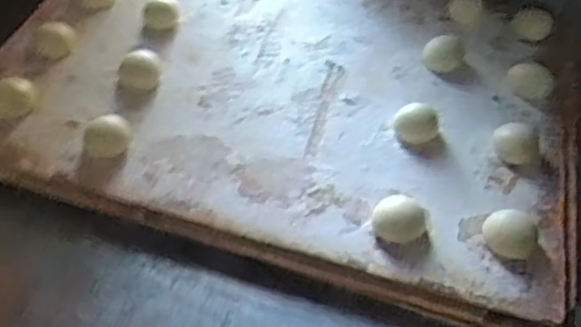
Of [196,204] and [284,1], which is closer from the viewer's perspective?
[196,204]

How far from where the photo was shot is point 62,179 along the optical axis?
1.957ft

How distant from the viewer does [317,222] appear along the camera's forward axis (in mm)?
569

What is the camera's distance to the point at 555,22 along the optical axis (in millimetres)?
744

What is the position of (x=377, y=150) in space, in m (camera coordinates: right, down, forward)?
(0.086, -0.013, 0.632)

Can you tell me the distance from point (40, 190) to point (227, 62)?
0.238 metres

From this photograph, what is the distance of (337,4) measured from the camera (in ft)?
2.480

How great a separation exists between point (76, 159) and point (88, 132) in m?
0.028

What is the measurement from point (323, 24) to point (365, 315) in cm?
34.7

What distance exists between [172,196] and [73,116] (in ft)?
0.453

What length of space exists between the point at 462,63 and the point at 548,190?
173 millimetres

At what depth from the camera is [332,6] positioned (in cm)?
75.6

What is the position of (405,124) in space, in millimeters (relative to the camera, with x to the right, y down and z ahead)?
(115, -39, 634)

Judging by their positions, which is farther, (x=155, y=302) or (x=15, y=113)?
(x=15, y=113)

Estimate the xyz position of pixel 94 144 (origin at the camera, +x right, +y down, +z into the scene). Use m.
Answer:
(-0.187, -0.019, 0.605)

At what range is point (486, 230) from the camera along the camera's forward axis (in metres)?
0.566

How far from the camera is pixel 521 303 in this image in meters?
0.534

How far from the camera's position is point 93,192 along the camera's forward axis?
58.7 cm

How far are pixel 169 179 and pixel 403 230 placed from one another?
21.7 centimetres

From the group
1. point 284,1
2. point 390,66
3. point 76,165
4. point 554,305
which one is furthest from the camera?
point 284,1

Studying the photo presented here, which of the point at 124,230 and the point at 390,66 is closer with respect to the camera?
the point at 124,230

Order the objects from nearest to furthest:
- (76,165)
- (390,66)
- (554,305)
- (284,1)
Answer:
1. (554,305)
2. (76,165)
3. (390,66)
4. (284,1)

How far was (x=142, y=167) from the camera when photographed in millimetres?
598
